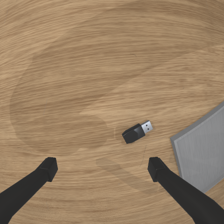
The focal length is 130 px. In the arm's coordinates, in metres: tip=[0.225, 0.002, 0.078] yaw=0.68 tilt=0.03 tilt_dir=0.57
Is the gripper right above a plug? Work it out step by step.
Plug: at (136, 132)
Spot straight below the gripper: (101, 143)
Error right in the image ≈ 0.041 m
Error up in the image ≈ 0.017 m
Image right, in the arm's axes = (cos(yaw), sin(yaw)) = (cos(0.68), sin(0.68)) = (0.778, 0.629)
Image up, in the arm's axes = (-sin(yaw), cos(yaw)) = (-0.629, 0.778)
Move = error right × image right + error up × image up = 0.041 × (0.778, 0.629) + 0.017 × (-0.629, 0.778) = (0.021, 0.039) m
New position = tip + move = (0.225, 0.002) + (0.021, 0.039) = (0.246, 0.041) m
Length of the move = √(0.021² + 0.039²) = 0.044 m
Lined up (within 0.02 m)? 0.044 ≥ 0.02, so no
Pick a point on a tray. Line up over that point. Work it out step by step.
Tray: at (205, 148)
Spot straight below the gripper: (101, 143)
Error right in the image ≈ 0.169 m
Error up in the image ≈ -0.023 m
Image right, in the arm's axes = (cos(yaw), sin(yaw)) = (cos(0.68), sin(0.68)) = (0.778, 0.629)
Image up, in the arm's axes = (-sin(yaw), cos(yaw)) = (-0.629, 0.778)
Move = error right × image right + error up × image up = 0.169 × (0.778, 0.629) + (-0.023) × (-0.629, 0.778) = (0.146, 0.088) m
New position = tip + move = (0.225, 0.002) + (0.146, 0.088) = (0.371, 0.090) m
Length of the move = √(0.146² + 0.088²) = 0.170 m
Lined up before the move (within 0.02 m)? 0.170 ≥ 0.02, so no
